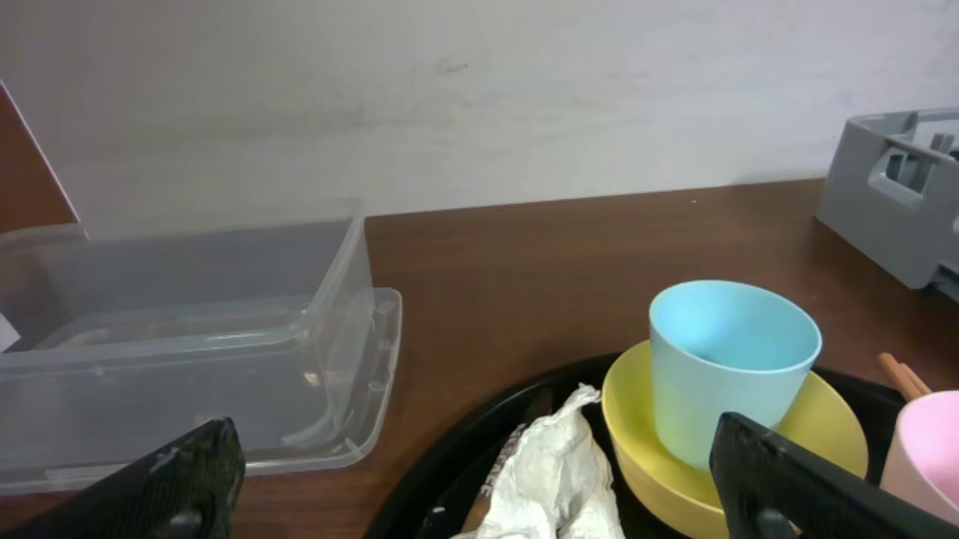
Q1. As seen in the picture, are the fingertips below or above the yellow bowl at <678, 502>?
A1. Above

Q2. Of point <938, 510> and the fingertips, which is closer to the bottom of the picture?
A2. Point <938, 510>

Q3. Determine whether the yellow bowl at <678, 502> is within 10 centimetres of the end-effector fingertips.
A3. No

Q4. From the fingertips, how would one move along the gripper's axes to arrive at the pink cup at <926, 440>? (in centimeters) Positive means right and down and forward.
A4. +19.7, +8.9, +8.7

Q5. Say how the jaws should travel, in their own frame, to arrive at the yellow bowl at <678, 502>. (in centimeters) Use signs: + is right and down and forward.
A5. +8.8, +11.4, +7.6

